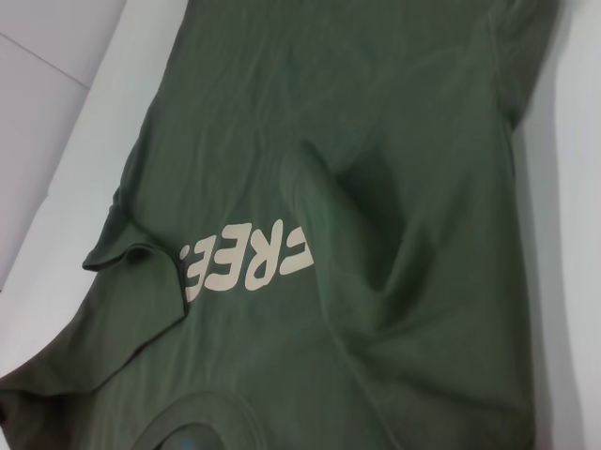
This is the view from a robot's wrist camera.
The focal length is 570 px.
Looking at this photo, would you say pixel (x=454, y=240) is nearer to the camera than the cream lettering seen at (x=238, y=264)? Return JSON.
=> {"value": true}
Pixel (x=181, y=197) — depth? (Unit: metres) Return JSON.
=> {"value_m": 0.521}
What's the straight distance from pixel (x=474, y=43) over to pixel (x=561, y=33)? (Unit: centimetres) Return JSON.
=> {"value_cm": 4.4}
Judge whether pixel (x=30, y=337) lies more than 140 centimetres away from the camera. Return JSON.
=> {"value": false}
